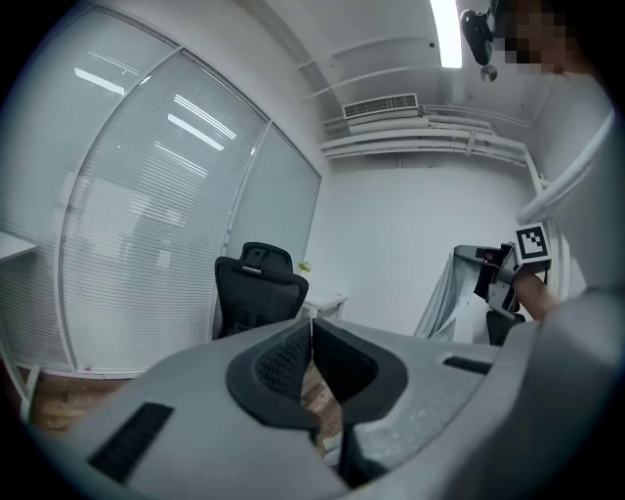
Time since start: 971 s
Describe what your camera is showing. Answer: A fisheye view over a gripper's jaws shows an office with glass partitions and blinds, a mesh chair by a desk, pipes along the far wall, and a person partly in view on the right beside a device with a black-and-white square marker.
How far off is the point at (211, 286) from the chair seen at (259, 292) (cm)? Answer: 60 cm.
please estimate depth for the point at (211, 286)
In cm, please. Answer: 100 cm.
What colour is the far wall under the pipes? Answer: The far wall is white.
Need the farther of the point at (303, 208) and the chair seen at (259, 292) from the camera. Answer: The point at (303, 208).
Find the distance between the point at (308, 118) and the camera. In cm, please. Answer: 166 cm.
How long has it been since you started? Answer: It has been 971 seconds since the start.
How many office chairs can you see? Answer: There is one office chair.
